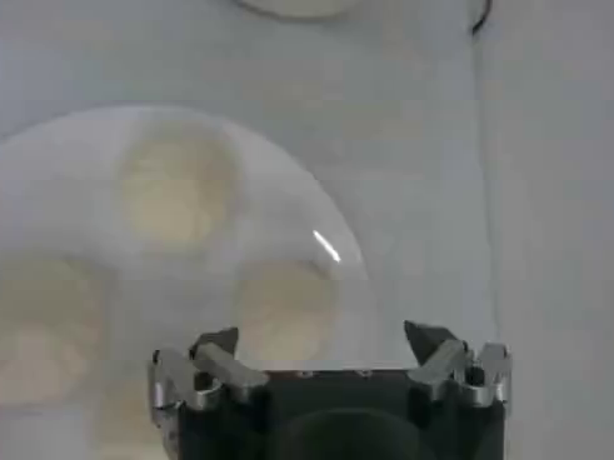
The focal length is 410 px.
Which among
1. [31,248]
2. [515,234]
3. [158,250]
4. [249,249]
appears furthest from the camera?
[515,234]

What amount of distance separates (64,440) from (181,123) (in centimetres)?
21.7

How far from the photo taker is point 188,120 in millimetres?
295

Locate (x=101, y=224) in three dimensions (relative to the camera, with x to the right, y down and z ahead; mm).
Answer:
(-136, -4, 268)

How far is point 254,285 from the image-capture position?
314 mm

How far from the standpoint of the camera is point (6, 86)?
263mm

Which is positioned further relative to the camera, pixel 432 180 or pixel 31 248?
pixel 432 180

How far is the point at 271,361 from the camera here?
1.017 ft

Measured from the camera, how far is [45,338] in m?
0.242

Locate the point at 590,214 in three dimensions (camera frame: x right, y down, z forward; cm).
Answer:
(27.0, -1.5, 38.6)

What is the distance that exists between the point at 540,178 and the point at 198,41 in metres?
0.366

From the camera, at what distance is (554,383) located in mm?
396

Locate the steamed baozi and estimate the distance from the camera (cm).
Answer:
(178, 188), 29.2 cm

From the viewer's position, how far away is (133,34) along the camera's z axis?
311 mm

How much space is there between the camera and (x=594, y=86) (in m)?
0.397

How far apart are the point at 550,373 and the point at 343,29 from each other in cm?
40.4

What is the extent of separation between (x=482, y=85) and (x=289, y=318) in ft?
1.286

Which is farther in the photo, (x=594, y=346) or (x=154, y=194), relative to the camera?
(x=594, y=346)
